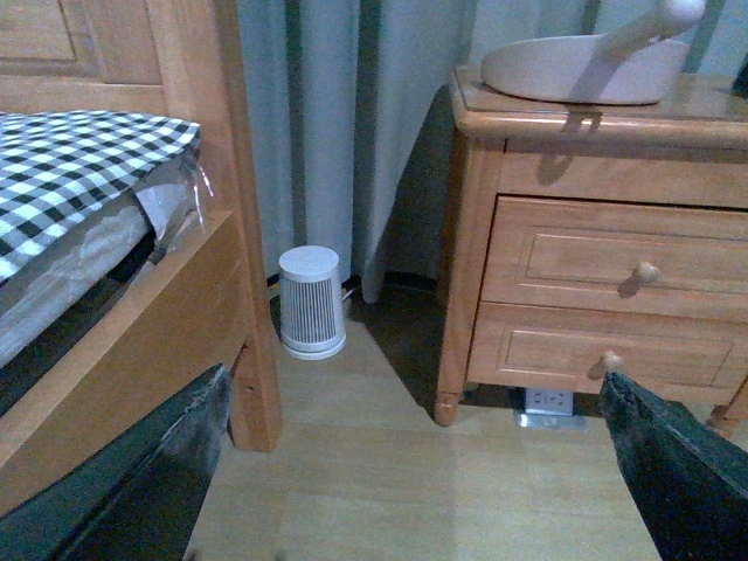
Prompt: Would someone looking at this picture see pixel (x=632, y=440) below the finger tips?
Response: Yes

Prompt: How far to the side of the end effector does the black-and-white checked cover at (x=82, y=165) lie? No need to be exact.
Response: Left by 21 cm

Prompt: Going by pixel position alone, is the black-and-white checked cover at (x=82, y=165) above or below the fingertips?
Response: Above

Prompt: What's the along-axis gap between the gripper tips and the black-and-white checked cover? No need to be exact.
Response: 23 cm

